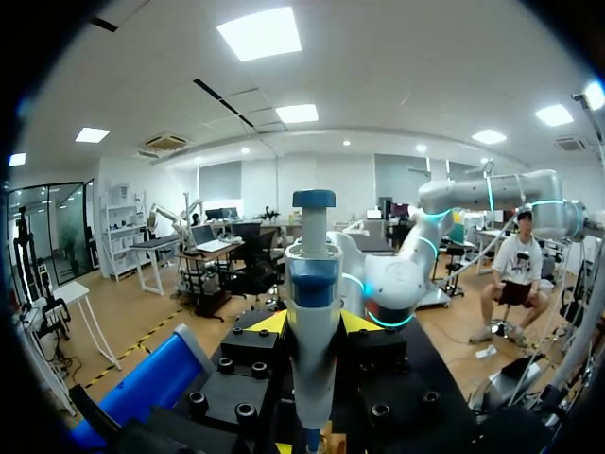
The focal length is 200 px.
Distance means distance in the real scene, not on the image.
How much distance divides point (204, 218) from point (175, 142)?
179.4cm

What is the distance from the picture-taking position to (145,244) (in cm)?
231.2

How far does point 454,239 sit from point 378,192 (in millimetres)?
3230

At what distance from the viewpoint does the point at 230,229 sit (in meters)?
5.010

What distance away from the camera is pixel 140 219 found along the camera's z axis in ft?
10.979

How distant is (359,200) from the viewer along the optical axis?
512.9cm

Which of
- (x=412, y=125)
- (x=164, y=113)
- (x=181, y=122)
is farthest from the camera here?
(x=412, y=125)

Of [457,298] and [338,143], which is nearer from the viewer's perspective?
[457,298]

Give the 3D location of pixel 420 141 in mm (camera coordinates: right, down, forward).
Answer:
(2295, -2029, 3485)

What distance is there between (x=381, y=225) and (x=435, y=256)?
4.773 metres

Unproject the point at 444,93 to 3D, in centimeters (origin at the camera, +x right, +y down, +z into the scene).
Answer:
(164.6, -178.5, 159.7)

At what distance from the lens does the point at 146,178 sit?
3598mm

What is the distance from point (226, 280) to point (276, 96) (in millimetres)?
2278

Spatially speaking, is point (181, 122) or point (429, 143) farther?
point (429, 143)

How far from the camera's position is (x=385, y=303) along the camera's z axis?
11.42 inches

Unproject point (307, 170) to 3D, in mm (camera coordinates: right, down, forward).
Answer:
(-121, -1735, 5094)

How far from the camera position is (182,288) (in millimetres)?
2389

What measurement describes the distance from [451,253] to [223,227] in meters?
5.069

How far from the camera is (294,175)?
5.148m

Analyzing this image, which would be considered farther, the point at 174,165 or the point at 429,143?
the point at 174,165

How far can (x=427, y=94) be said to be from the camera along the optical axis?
5.719ft

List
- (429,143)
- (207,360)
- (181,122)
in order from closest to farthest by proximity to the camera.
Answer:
(207,360) → (181,122) → (429,143)

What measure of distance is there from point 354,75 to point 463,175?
4.904m
